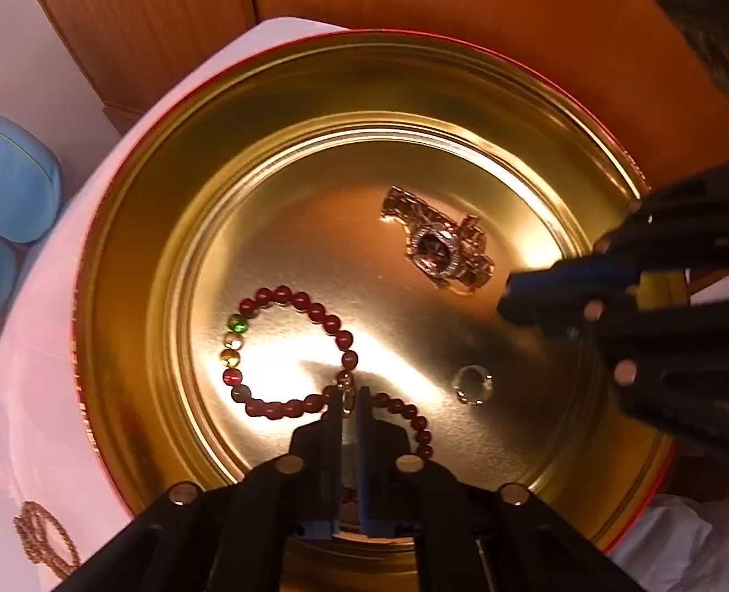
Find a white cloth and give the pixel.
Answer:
[45,351]

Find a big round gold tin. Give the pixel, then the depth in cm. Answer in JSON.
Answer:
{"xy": [139, 263], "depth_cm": 13.4}

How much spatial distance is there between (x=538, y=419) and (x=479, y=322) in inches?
2.62

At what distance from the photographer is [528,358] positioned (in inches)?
6.90

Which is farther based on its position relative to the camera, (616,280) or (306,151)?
(306,151)

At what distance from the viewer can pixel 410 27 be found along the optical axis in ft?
0.92

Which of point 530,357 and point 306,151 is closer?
point 530,357

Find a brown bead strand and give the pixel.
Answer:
[45,539]

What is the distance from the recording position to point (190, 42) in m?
0.39

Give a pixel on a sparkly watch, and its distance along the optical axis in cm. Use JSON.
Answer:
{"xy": [441, 245], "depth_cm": 16.8}

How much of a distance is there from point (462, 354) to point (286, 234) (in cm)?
11.7

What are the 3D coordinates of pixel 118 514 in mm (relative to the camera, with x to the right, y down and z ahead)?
(-152, 135, 136)

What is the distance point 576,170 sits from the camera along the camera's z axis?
0.550 feet

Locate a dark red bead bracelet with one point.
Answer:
(289, 351)

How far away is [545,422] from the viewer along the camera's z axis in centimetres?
16.6

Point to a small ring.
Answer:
[472, 384]

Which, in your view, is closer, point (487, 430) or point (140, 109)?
point (487, 430)

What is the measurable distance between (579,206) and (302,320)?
0.19 metres

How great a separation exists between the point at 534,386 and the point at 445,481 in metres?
0.13

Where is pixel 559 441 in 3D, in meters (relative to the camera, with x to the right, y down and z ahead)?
(0.116, 0.083, 0.162)

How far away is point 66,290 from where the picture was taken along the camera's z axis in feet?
0.57

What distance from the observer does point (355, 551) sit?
5.29 inches

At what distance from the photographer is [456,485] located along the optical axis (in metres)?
0.07
